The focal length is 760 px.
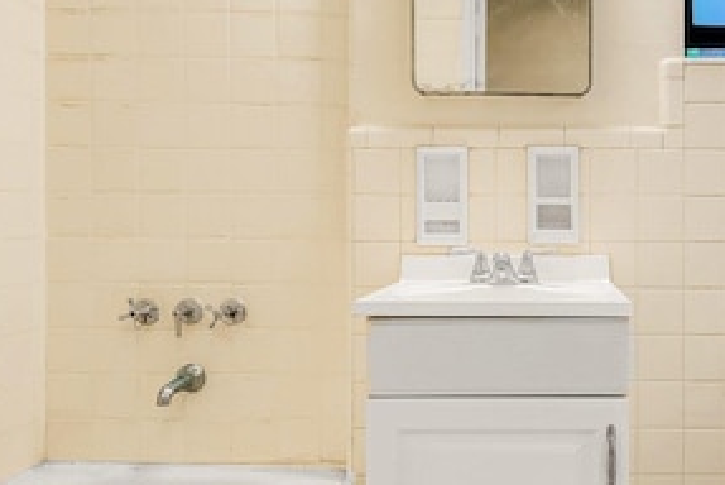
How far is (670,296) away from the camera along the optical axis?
1.62 meters

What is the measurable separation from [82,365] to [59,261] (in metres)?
0.25

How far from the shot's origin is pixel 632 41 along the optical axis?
65.6 inches

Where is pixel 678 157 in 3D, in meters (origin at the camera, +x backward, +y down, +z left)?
(-1.62, -0.19, -0.71)

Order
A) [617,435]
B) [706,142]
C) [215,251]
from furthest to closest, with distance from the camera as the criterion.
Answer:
[215,251] > [706,142] > [617,435]

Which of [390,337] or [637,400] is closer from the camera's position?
[390,337]

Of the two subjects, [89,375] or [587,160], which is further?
[89,375]

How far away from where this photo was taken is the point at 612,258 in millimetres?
1653

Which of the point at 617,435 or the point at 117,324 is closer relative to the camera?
the point at 617,435

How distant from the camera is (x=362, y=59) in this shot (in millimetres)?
1779

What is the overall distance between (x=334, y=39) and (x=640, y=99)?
73 cm

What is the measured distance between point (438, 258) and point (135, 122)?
0.78 metres

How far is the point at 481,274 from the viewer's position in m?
1.65

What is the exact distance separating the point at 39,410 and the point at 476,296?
1165 millimetres

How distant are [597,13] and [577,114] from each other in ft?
0.79

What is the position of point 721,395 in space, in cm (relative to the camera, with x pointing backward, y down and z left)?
(-159, 35, -81)

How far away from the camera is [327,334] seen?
187 centimetres

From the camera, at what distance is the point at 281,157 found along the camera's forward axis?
1.88m

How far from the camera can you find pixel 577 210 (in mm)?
1661

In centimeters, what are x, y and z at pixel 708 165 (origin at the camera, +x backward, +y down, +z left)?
(-160, -18, -78)

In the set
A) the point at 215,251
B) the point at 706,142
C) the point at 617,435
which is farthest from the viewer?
the point at 215,251

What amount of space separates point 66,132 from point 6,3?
0.96 ft

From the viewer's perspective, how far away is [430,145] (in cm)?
173
